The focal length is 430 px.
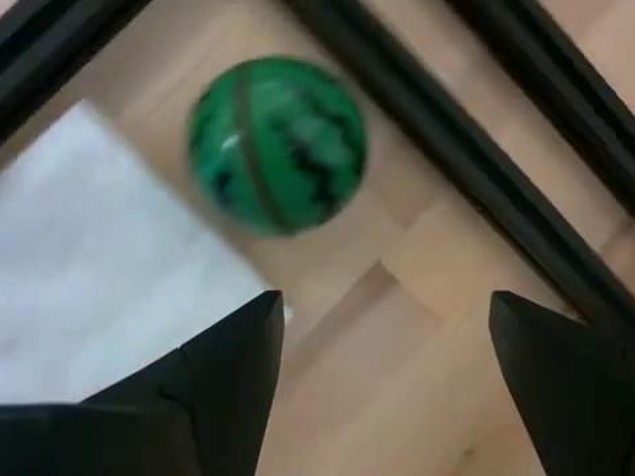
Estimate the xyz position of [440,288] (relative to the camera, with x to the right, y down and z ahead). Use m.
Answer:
(0.057, 0.023, 0.196)

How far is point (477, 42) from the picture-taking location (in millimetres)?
188

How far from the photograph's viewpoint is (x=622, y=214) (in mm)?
196

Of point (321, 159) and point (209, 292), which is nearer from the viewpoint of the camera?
point (321, 159)

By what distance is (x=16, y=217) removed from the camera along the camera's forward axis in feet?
0.574

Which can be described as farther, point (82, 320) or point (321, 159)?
point (82, 320)

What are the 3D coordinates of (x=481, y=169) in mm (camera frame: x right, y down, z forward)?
(70, -29, 179)

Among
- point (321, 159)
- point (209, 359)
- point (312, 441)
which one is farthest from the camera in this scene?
point (312, 441)

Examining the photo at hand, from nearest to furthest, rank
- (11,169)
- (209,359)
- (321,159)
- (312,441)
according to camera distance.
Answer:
(209,359) < (321,159) < (11,169) < (312,441)

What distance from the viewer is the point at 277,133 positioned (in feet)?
0.444

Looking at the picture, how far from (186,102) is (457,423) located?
18.8 centimetres

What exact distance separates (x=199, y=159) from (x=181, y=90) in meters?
0.054

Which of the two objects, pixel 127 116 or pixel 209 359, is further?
pixel 127 116

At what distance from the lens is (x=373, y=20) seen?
17.2 centimetres

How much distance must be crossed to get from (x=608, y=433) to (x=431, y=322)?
5.13 inches

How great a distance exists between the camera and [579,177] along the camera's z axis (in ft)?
0.640

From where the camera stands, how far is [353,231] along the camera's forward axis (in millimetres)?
192

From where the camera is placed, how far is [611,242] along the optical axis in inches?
7.78

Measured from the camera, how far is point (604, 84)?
7.00 inches

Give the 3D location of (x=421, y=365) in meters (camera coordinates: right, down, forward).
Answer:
(0.049, 0.059, 0.199)

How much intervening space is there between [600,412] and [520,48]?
15.8 cm

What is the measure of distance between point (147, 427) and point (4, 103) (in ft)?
0.548

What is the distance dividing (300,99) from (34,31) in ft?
0.345
